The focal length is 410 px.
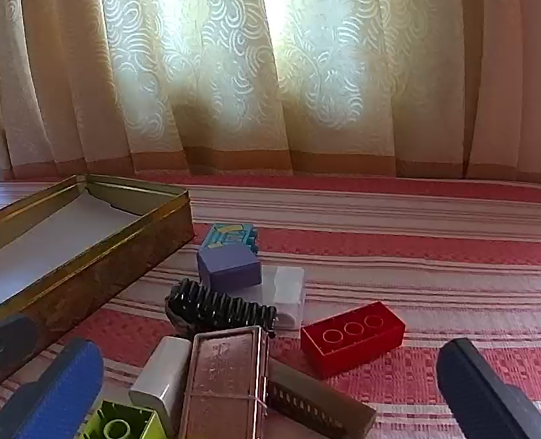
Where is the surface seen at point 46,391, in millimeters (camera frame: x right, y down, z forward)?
(-52, 40, 77)

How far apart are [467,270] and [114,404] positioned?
0.313 metres

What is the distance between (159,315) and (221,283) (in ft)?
0.214

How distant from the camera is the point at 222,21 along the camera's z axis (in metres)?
0.494

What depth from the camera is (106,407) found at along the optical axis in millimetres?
172

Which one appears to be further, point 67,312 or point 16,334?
point 67,312

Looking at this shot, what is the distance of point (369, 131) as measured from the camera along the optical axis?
0.542 m

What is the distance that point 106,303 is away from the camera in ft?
1.048

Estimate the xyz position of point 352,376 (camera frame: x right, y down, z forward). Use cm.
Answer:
(5.2, 10.0, 23.9)

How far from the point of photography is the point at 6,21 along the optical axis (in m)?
0.515

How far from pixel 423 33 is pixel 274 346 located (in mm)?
446

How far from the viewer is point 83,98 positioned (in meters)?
0.575

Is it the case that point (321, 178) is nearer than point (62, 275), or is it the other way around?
point (62, 275)

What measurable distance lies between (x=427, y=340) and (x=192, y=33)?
1.673ft

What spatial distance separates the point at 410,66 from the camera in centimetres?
50.7

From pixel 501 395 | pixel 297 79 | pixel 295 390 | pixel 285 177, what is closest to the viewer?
pixel 501 395

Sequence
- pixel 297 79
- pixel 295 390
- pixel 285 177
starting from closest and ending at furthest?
pixel 295 390
pixel 297 79
pixel 285 177

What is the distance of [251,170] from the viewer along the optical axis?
1.979 feet

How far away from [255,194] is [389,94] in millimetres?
229

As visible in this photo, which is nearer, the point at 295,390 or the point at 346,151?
the point at 295,390

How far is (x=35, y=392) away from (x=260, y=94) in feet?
1.675

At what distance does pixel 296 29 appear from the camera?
51.0cm

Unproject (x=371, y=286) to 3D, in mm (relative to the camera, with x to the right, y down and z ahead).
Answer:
(85, 56, 329)
